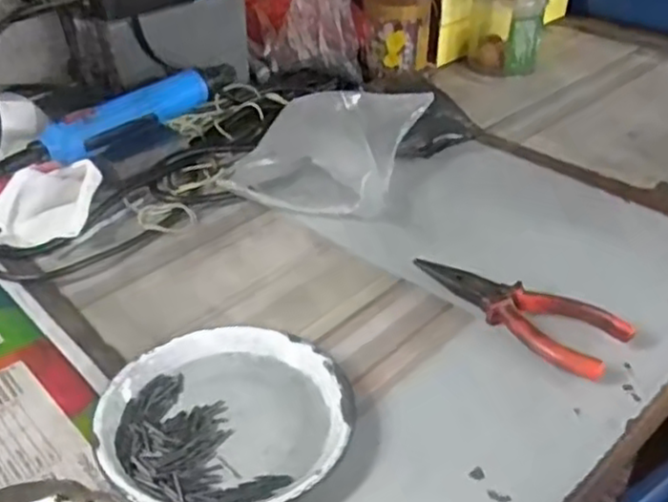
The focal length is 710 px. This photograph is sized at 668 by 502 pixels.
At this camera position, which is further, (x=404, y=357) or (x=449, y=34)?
(x=449, y=34)

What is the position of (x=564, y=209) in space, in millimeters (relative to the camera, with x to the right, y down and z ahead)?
(188, -34, 580)

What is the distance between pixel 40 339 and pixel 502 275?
31.5 centimetres

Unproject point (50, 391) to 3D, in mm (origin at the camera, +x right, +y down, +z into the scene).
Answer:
(-164, 81, 413)

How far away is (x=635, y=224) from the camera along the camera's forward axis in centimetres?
56.6

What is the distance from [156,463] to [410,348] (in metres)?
0.169

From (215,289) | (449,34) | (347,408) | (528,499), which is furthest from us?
(449,34)

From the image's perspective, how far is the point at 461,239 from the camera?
54.7cm

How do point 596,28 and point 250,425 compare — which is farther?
point 596,28

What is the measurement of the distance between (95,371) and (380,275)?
20.4 cm

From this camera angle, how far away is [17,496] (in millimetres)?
338

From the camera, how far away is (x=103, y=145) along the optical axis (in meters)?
0.585

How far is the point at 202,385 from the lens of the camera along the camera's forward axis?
414mm

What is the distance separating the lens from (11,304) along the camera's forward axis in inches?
18.81

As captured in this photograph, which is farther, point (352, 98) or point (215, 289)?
point (352, 98)

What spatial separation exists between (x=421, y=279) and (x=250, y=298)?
0.394 feet

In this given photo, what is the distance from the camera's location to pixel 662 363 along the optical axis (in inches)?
17.09

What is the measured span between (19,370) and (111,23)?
36.1 centimetres

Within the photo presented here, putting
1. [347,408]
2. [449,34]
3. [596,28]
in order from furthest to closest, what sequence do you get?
[596,28], [449,34], [347,408]

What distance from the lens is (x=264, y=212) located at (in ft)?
1.905

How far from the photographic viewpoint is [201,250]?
53.4 centimetres

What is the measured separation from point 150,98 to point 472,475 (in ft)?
1.398

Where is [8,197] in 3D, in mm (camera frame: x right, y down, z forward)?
(-254, -42, 557)
